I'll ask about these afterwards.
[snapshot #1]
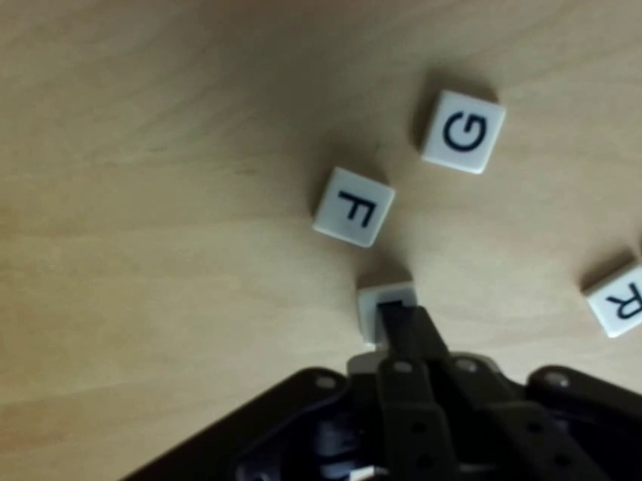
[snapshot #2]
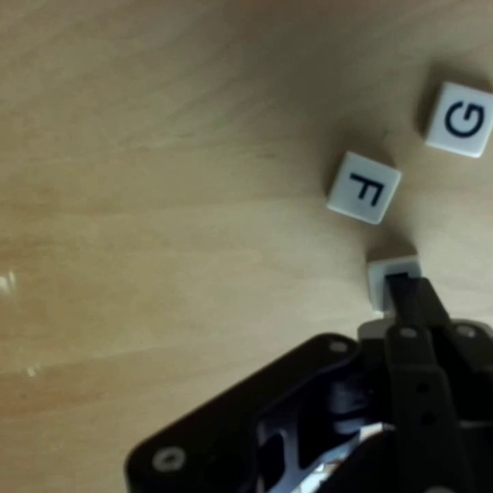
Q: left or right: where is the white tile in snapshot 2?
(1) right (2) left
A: (1) right
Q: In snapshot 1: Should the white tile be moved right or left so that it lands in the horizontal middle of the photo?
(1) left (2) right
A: (1) left
